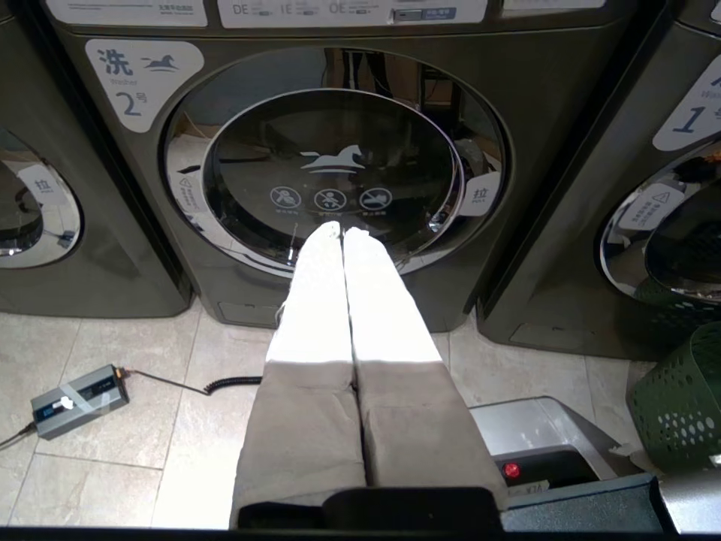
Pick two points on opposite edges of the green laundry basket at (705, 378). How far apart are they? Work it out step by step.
Physical size ~ 22.8 cm
Opposite edges: (699, 328), (716, 455)
Size in the image = sqrt((716 - 699)**2 + (455 - 328)**2) = 128 px
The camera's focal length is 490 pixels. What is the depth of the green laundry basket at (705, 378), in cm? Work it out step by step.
Depth = focal length * physical size / size in the image = 490 * 22.8 / 128 = 87.3 cm
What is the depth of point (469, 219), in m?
0.83
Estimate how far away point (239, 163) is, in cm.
76.7
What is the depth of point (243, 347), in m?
1.30
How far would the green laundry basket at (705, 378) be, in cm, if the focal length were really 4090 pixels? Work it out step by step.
Depth = focal length * physical size / size in the image = 4090 * 22.8 / 128 = 728.5 cm
